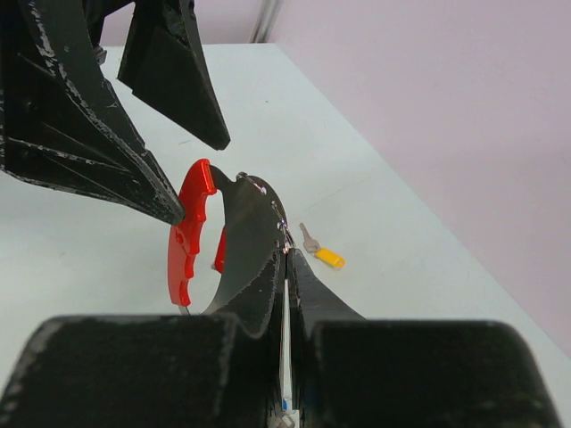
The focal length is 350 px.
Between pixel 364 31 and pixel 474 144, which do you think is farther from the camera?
pixel 364 31

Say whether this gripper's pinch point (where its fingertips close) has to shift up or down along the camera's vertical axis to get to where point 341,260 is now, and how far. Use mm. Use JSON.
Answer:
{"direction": "down", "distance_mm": 48}

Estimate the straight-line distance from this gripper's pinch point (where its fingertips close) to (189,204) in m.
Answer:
0.080

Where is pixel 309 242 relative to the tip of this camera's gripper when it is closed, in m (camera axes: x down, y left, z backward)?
(0.023, -0.031, -0.372)

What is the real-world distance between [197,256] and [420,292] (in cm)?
35.4

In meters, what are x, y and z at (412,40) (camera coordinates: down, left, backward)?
(-0.315, -0.221, -0.619)

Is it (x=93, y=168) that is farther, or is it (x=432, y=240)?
(x=432, y=240)

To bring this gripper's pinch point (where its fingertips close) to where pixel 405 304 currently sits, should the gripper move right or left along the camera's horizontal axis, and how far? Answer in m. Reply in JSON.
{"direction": "right", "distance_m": 0.178}

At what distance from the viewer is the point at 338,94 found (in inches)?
30.18

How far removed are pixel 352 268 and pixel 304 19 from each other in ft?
1.865

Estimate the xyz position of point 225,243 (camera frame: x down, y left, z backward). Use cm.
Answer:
(1.6, 3.6, -19.7)

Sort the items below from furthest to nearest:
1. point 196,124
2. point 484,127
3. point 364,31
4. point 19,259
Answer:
point 364,31
point 484,127
point 19,259
point 196,124

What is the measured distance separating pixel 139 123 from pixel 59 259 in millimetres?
244

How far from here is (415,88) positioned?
64.4cm

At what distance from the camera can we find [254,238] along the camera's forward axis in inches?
6.41

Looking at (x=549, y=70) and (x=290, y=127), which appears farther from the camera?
(x=290, y=127)

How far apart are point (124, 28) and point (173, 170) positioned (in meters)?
0.341

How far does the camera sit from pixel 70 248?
1.254 feet

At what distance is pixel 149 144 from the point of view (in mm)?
511

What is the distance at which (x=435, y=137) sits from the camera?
0.648 m

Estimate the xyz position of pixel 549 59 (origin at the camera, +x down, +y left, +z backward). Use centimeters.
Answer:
(-22.5, -37.3, -49.5)

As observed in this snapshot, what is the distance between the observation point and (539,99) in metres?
0.518

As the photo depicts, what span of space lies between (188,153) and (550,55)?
0.545m

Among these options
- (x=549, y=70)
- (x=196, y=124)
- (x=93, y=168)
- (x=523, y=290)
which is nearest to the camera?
(x=93, y=168)

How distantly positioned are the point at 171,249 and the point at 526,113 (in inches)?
22.53

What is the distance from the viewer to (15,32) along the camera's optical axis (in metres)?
0.112

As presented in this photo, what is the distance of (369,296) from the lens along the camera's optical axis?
1.679 feet
